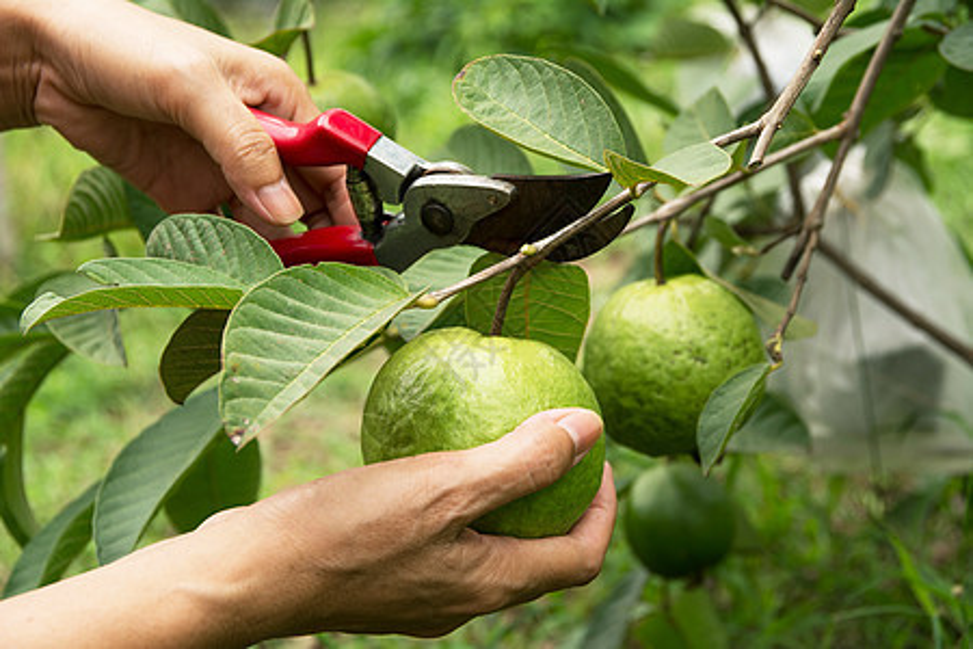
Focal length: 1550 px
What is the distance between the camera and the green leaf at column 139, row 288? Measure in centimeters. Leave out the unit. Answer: 52.1
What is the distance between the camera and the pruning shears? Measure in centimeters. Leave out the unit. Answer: 61.5
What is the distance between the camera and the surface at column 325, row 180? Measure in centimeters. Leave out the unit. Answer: 74.5
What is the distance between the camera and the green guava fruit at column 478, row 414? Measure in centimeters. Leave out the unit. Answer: 56.2
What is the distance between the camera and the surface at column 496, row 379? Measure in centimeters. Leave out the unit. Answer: 56.3
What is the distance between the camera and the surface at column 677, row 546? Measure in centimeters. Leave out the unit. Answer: 88.3
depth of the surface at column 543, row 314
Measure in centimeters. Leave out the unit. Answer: 62.9
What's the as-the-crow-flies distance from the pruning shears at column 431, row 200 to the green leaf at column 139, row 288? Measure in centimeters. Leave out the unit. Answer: 13.9
